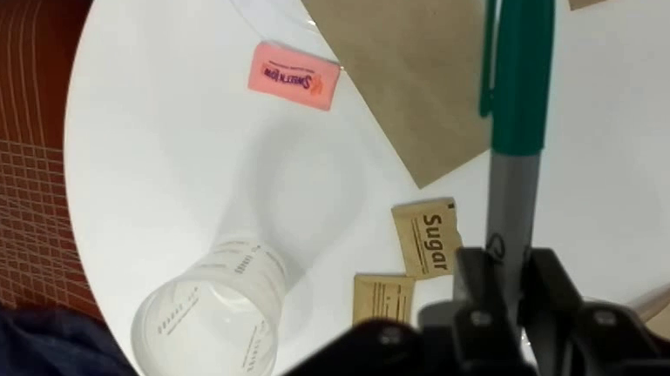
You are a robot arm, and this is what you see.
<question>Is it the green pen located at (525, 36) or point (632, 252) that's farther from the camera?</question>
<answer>point (632, 252)</answer>
